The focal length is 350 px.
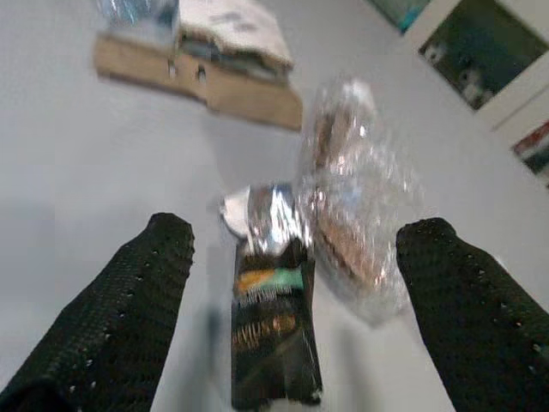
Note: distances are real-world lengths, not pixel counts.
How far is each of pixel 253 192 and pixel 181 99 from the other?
89mm

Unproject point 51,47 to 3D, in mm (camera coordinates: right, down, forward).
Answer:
(-138, -95, 213)

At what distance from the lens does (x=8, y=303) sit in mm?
126

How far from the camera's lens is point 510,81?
0.847m

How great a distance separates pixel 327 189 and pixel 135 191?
105mm

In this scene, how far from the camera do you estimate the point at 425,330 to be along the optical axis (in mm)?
87

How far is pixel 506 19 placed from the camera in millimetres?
822

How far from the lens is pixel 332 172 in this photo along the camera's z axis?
19.9 centimetres

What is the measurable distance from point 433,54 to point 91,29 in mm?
957

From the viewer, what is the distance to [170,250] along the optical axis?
0.275ft

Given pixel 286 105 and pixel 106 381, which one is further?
pixel 286 105

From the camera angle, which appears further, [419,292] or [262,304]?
[262,304]

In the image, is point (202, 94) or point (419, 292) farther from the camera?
point (202, 94)

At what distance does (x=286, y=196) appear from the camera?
208 mm

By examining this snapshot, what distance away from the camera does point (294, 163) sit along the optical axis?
259 millimetres

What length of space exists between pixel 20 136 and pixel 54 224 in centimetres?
5.3

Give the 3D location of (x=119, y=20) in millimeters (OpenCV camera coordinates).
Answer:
(-117, -137, 259)

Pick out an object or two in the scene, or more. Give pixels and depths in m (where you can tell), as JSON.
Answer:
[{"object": "dark snack wrapper", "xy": [270, 339], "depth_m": 0.140}, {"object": "crumpled clear plastic bag", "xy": [356, 207]}]
